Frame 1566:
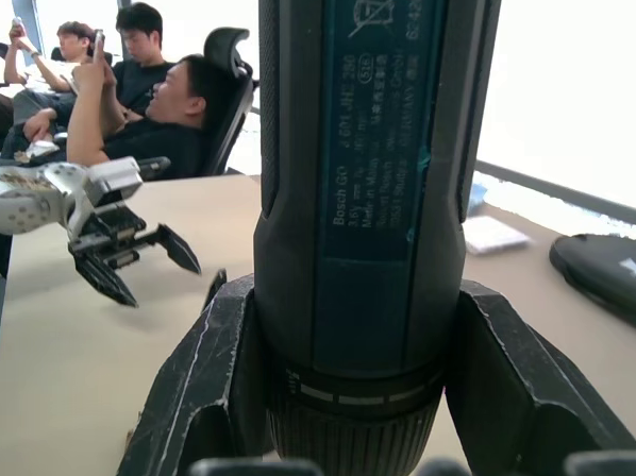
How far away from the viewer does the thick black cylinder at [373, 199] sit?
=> 6.1 cm, roughly.
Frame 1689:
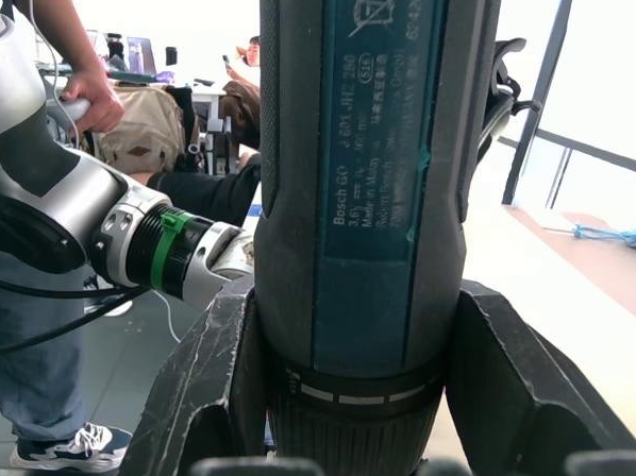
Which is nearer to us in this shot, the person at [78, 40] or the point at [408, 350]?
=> The point at [408, 350] is closer to the camera.
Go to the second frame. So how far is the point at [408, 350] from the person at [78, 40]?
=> It's about 83.4 cm.
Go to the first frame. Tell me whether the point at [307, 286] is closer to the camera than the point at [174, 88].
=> Yes
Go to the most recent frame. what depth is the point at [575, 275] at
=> Somewhere near 52.4 cm.
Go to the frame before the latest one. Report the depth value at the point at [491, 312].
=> About 7.1 cm from the camera.
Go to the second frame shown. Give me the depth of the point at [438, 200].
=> About 6.2 cm.
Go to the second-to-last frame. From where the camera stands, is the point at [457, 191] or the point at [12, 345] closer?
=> Looks like the point at [457, 191].
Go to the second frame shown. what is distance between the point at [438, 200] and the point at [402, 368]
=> My estimate is 3.0 cm.
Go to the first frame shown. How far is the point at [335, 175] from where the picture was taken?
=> It's roughly 6.1 cm from the lens.
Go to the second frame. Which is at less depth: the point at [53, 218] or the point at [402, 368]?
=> It's the point at [402, 368].
